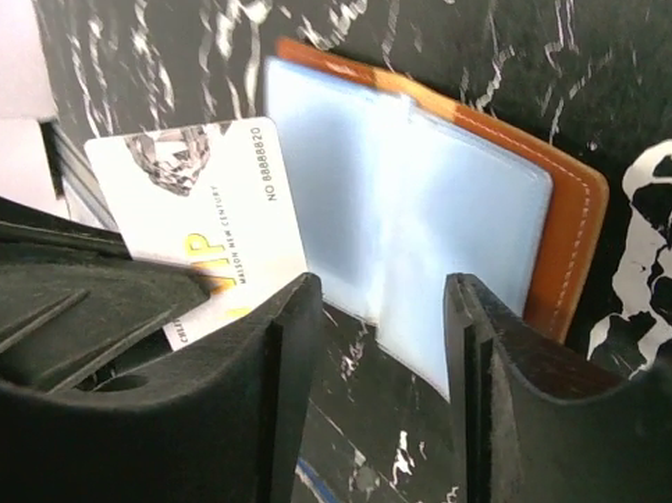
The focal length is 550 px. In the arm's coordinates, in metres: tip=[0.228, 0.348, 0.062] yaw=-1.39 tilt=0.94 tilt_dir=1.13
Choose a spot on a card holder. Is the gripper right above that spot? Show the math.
Card holder: at (408, 202)
Going straight down, the gripper lands at: (454, 251)
Gap right in the image ≈ -0.023 m
Gap up in the image ≈ 0.010 m
Image right, in the arm's axes = (cos(yaw), sin(yaw)) = (cos(-1.39), sin(-1.39)) = (0.180, -0.984)
Image up, in the arm's axes = (-sin(yaw), cos(yaw)) = (0.984, 0.180)
Move = gap right × image right + gap up × image up = -0.023 × (0.180, -0.984) + 0.010 × (0.984, 0.180) = (0.006, 0.024) m
Target = tip + move = (0.228, 0.348) + (0.006, 0.024) = (0.234, 0.372) m
Length of the move = √(0.006² + 0.024²) = 0.025 m
Lined up (within 0.02 m)? 0.025 ≥ 0.02, so no
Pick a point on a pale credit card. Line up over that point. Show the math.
Pale credit card: at (198, 199)
Going straight down, the gripper lands at: (454, 251)
Gap right in the image ≈ -0.056 m
Gap up in the image ≈ 0.015 m
Image right, in the arm's axes = (cos(yaw), sin(yaw)) = (cos(-1.39), sin(-1.39)) = (0.180, -0.984)
Image up, in the arm's axes = (-sin(yaw), cos(yaw)) = (0.984, 0.180)
Move = gap right × image right + gap up × image up = -0.056 × (0.180, -0.984) + 0.015 × (0.984, 0.180) = (0.005, 0.058) m
Target = tip + move = (0.228, 0.348) + (0.005, 0.058) = (0.233, 0.406) m
Length of the move = √(0.005² + 0.058²) = 0.058 m
Already lined up (within 0.02 m)? 0.058 ≥ 0.02, so no
